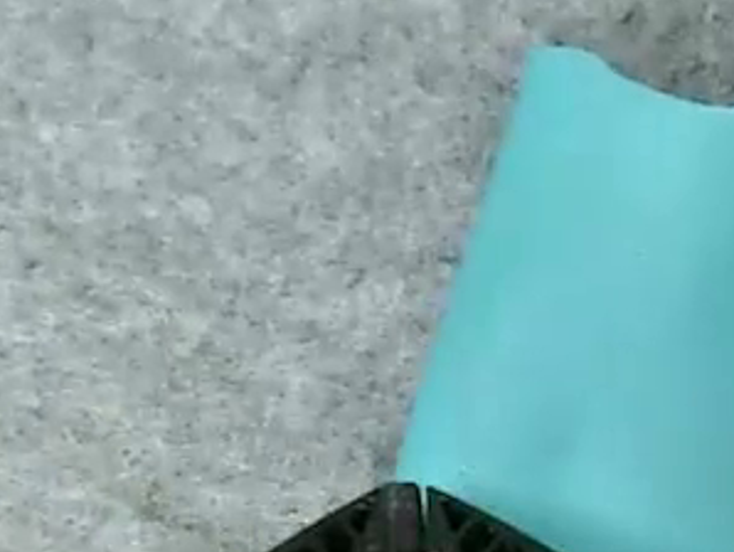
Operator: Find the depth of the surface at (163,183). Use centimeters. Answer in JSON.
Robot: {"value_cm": 15.5}
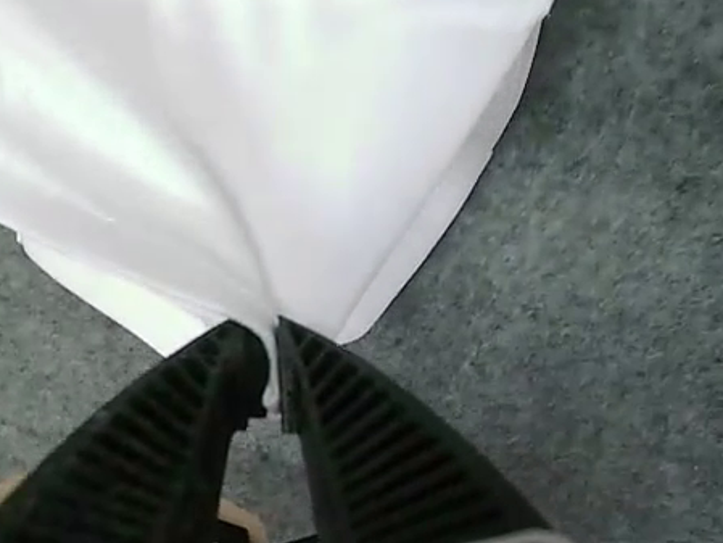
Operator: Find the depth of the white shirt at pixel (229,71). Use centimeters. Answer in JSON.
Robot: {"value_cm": 18.1}
